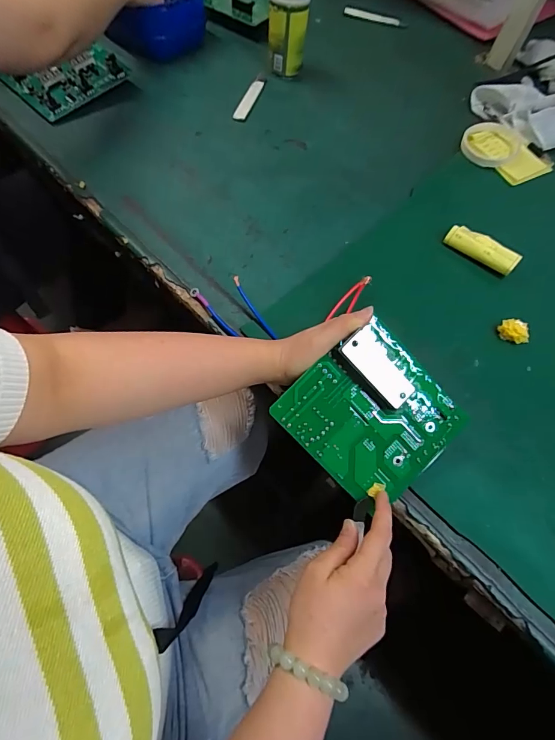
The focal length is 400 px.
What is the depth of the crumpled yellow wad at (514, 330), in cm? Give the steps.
Edges: (496, 331), (529, 331)
Physical size ≈ 4.1 cm
Apparent size = 529 − 496 = 33 px
Distance = focal length × physical size ÷ apparent size = 400 × 4.1 ÷ 33 = 49.7 cm
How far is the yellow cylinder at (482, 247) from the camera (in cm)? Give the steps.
Edges: (448, 230), (516, 266)
Physical size ≈ 10.4 cm
Apparent size = √((516 − 448)² + (266 − 230)²) = 77 px
Distance = focal length × physical size ÷ apparent size = 400 × 10.4 ÷ 77 = 54.0 cm
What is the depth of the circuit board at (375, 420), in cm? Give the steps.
Edges: (316, 362), (423, 471)
Physical size ≈ 14.8 cm
Apparent size = √((423 − 316)² + (471 − 362)²) = 153 px
Distance = focal length × physical size ÷ apparent size = 400 × 14.8 ÷ 153 = 38.7 cm
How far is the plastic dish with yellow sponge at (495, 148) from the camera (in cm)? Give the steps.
Edges: (460, 143), (523, 143)
Physical size ≈ 10.4 cm
Apparent size = 523 − 460 = 63 px
Distance = focal length × physical size ÷ apparent size = 400 × 10.4 ÷ 63 = 66.0 cm
